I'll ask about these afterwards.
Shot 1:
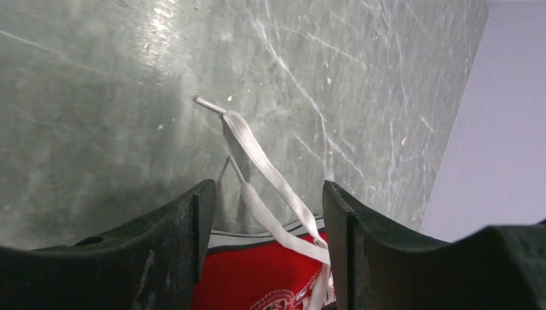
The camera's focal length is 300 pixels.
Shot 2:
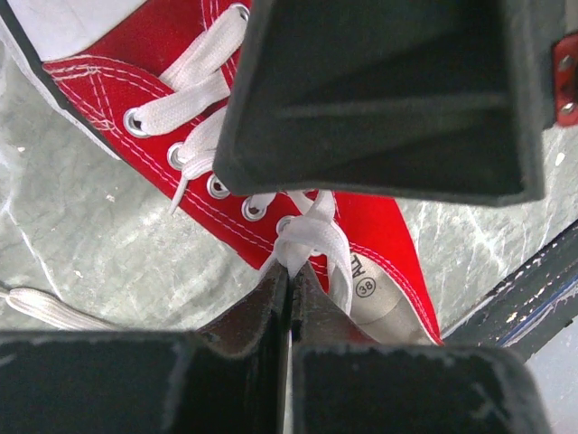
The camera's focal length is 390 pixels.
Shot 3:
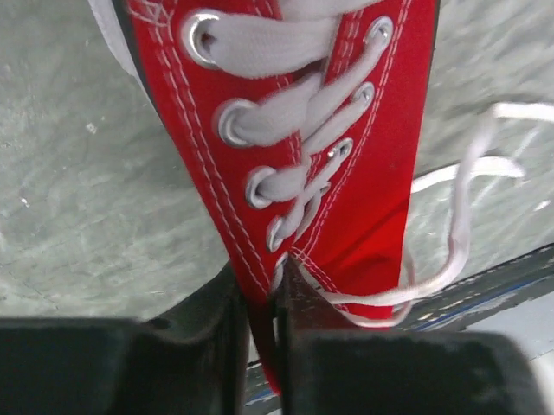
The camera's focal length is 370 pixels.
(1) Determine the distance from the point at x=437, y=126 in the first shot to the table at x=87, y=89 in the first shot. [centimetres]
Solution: 54.4 centimeters.
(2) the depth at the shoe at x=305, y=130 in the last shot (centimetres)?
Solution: 8.7 centimeters.
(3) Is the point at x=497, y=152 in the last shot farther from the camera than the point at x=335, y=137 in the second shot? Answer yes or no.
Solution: Yes.
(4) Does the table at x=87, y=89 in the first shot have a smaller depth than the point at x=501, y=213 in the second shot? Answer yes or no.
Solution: Yes.
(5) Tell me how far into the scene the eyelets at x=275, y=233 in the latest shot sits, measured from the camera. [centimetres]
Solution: 9.4 centimeters.
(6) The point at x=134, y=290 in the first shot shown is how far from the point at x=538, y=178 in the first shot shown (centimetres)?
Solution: 67.6 centimeters.
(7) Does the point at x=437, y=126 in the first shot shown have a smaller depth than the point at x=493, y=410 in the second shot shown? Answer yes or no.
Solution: No.
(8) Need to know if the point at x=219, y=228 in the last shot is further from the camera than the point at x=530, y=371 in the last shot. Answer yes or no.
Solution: Yes.
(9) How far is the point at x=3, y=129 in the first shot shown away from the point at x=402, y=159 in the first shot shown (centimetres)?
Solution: 43.1 centimeters.
